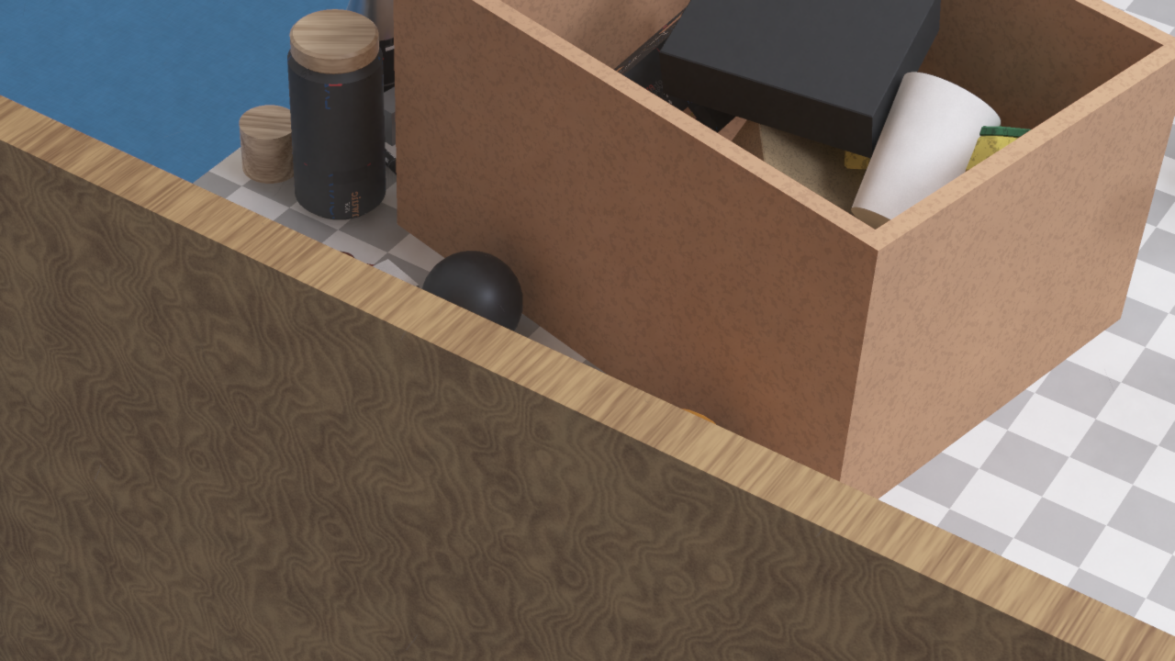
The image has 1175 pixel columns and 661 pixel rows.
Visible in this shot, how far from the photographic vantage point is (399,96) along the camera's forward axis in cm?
145.7

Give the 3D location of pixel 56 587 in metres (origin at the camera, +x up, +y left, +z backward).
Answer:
(-0.110, 0.229, -0.946)

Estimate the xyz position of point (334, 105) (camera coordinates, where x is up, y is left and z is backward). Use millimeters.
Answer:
(150, 168, -1461)

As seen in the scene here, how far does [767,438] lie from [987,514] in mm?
144

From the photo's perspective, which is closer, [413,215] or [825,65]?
[825,65]

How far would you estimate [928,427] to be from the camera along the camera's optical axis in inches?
53.07

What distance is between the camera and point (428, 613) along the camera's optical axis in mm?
798

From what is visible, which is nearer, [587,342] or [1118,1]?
[587,342]

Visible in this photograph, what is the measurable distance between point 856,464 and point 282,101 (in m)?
1.864

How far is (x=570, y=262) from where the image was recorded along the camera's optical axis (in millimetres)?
1397

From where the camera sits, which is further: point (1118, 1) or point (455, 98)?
point (1118, 1)

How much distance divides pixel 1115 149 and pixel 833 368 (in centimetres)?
24.1

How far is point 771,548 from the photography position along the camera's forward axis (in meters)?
0.674

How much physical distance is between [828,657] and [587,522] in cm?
9.0

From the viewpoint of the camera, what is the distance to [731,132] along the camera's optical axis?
1626 mm

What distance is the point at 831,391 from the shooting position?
4.143 feet

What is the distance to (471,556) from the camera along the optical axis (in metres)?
0.764
